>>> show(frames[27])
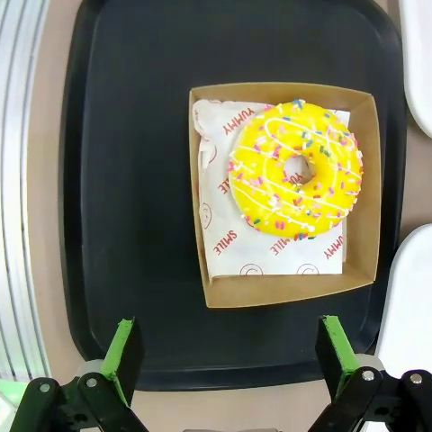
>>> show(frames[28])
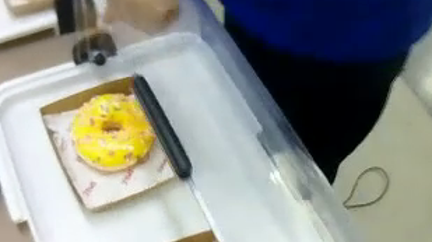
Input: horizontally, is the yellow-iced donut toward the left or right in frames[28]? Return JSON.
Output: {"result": "left"}
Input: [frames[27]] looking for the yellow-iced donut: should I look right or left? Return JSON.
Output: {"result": "right"}
